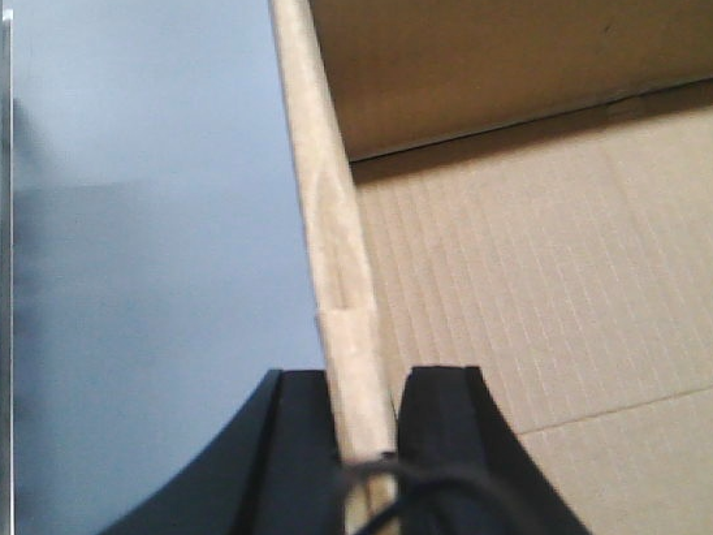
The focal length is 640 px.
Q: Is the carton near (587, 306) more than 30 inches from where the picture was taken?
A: no
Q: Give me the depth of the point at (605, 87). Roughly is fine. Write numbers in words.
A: twelve inches
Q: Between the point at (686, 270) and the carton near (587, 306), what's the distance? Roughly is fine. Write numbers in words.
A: two inches
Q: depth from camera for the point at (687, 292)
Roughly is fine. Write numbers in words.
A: twelve inches
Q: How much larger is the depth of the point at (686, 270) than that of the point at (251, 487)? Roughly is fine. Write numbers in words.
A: ten inches
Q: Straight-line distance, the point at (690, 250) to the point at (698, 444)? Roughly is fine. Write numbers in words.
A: four inches
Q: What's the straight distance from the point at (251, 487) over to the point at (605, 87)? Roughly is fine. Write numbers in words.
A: twelve inches
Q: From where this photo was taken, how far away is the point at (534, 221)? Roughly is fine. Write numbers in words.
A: thirteen inches
